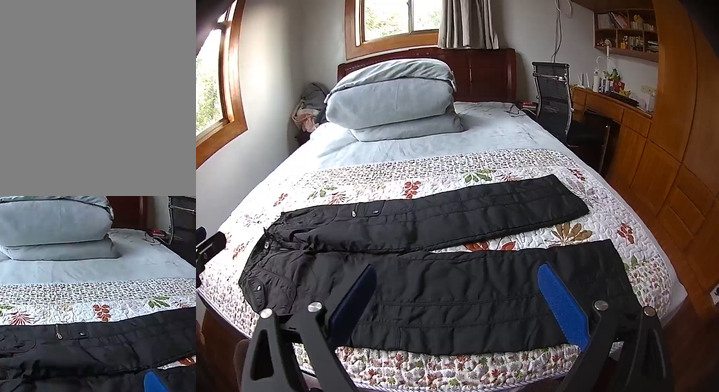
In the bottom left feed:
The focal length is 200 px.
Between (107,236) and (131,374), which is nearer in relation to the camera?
(131,374)

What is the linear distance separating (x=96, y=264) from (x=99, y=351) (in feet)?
2.194

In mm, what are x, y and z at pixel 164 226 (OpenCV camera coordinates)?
(859, -857, 2335)

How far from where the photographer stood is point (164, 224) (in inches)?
91.69

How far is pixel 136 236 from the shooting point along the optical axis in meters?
1.789

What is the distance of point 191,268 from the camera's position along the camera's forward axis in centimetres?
119.6

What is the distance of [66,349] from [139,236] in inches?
62.55

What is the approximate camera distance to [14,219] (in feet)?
3.055

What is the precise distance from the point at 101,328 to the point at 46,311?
8.17 inches

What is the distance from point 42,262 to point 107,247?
0.386 metres

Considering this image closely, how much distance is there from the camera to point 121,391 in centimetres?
38.9

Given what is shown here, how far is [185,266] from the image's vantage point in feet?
4.021

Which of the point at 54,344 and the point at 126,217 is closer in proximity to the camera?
the point at 54,344

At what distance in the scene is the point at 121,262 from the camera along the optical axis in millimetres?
1148

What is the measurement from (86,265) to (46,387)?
0.782m

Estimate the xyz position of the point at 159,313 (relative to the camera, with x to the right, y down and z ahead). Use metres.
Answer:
(0.214, 0.062, 0.673)

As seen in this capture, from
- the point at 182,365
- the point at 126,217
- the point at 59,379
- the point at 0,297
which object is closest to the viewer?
the point at 59,379

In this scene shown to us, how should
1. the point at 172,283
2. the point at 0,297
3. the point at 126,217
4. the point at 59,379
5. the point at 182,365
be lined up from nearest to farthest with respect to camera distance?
the point at 59,379 < the point at 182,365 < the point at 0,297 < the point at 172,283 < the point at 126,217

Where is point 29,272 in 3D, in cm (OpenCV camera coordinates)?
(-33.5, -11.1, 95.1)

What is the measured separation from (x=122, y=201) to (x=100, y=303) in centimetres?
163.2

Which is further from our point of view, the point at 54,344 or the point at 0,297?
the point at 0,297

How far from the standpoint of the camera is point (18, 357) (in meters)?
0.405

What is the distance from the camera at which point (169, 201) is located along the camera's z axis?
1.629 metres
